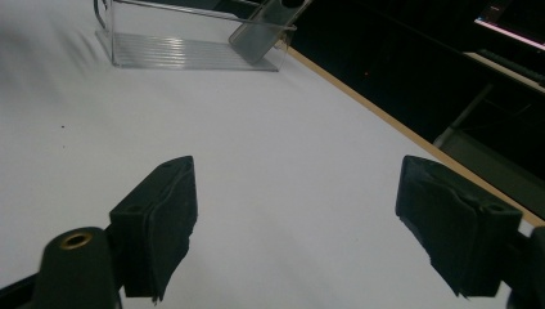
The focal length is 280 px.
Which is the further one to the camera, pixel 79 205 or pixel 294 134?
pixel 294 134

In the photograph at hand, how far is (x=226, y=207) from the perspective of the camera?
21.4 cm

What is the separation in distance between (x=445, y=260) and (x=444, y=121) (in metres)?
1.692

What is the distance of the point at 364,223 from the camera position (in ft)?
0.832

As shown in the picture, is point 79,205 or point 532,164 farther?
point 532,164

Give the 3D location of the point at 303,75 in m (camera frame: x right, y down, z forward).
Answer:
(0.057, -0.139, 0.492)

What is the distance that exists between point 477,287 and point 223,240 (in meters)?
0.152

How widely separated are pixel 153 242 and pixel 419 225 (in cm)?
7.6

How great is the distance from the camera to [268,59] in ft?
1.496

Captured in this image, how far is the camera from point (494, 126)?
4.661ft

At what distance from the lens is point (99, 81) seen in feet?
0.916

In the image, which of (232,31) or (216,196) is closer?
(216,196)

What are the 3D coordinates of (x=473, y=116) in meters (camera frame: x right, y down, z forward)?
(1.053, -0.197, 1.447)

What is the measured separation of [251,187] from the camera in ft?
0.786

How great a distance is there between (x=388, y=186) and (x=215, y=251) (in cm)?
21.5

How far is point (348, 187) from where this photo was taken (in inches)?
11.30

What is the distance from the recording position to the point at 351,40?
1.487 metres

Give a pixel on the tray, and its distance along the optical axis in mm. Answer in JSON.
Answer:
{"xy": [187, 52], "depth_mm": 372}
